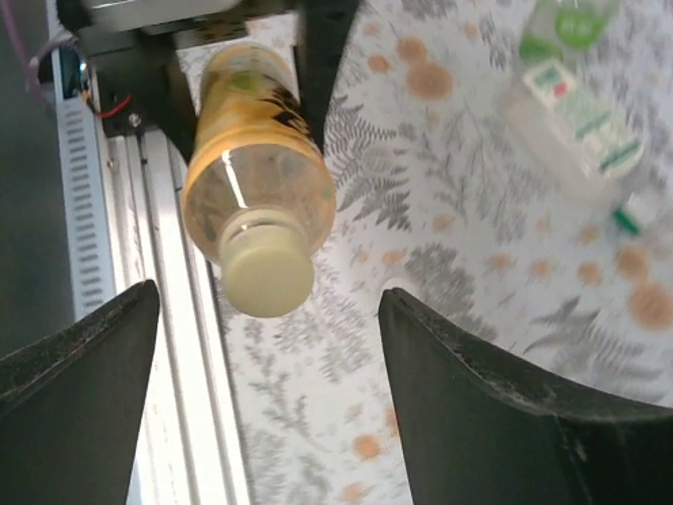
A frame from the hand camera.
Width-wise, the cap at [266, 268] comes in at 2.9 centimeters.
